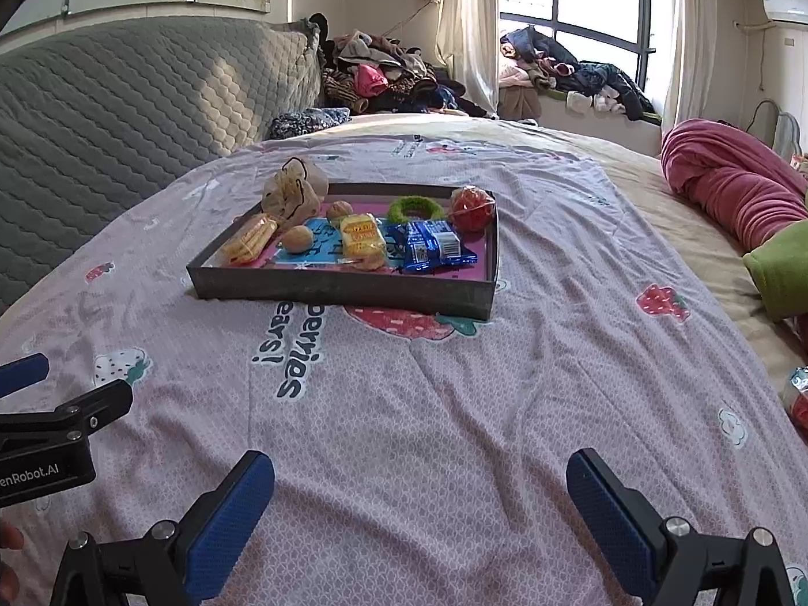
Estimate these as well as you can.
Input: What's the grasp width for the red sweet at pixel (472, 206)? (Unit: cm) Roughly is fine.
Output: 5 cm
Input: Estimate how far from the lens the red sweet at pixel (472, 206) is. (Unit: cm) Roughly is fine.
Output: 35 cm
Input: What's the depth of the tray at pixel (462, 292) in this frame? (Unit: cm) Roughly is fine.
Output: 27 cm
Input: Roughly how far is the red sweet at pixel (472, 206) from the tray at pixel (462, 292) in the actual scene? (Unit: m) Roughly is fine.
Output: 0.13 m
